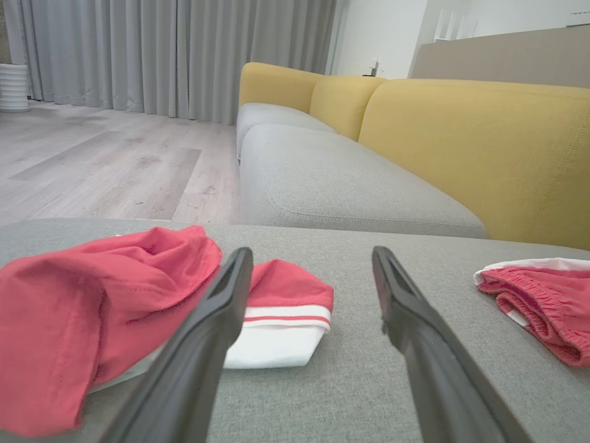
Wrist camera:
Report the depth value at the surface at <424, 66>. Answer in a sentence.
Looking through the camera, the surface at <424, 66> is about 165 centimeters away.

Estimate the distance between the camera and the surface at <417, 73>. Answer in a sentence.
The distance from the camera to the surface at <417, 73> is 172 centimeters.

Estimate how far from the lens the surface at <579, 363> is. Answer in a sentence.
The camera sees the surface at <579, 363> at a depth of 22 centimeters.

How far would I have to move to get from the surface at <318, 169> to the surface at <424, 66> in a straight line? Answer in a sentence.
The surface at <318, 169> and the surface at <424, 66> are 130 centimeters apart.

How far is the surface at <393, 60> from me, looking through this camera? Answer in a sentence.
The camera sees the surface at <393, 60> at a depth of 196 centimeters.

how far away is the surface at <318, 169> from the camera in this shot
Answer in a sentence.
Judging by eye, the surface at <318, 169> is 80 centimeters from the camera.

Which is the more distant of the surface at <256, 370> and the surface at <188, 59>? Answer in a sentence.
Between the surface at <256, 370> and the surface at <188, 59>, the one lying at greater depth is the surface at <188, 59>.

